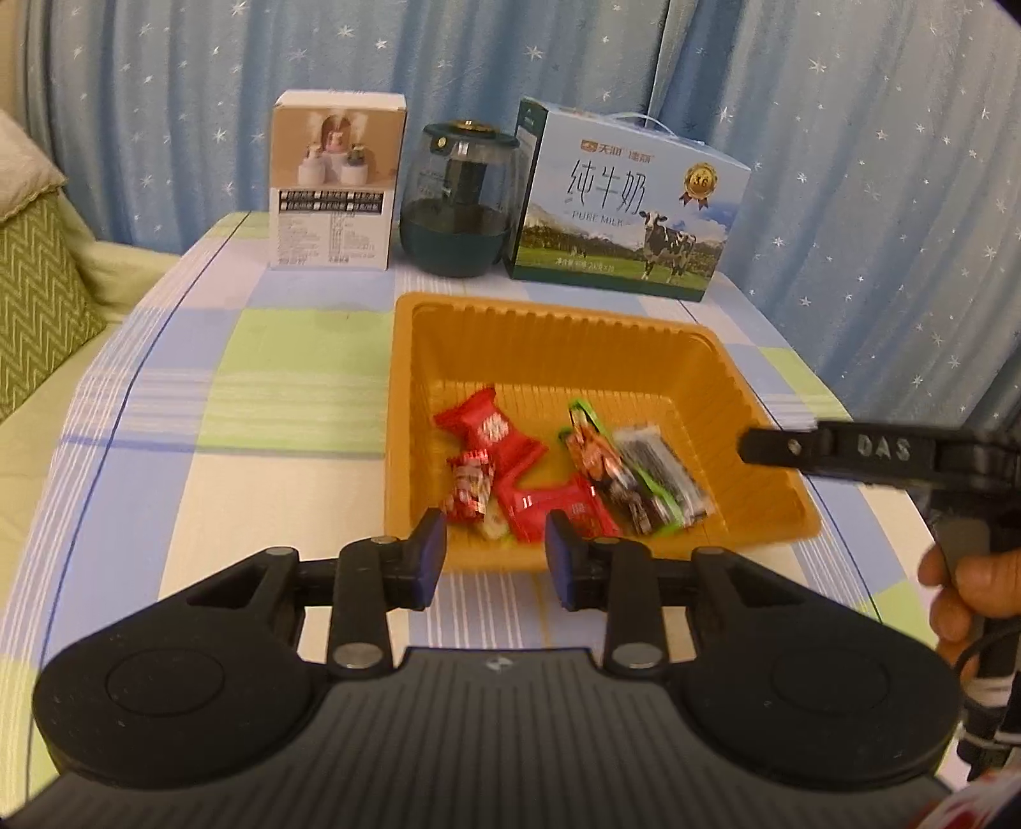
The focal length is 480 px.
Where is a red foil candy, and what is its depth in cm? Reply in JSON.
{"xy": [476, 421], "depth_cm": 31.7}
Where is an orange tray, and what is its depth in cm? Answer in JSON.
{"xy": [671, 375], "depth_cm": 40.9}
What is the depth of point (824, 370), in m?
0.86
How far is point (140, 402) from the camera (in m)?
0.30
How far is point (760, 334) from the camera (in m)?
0.59
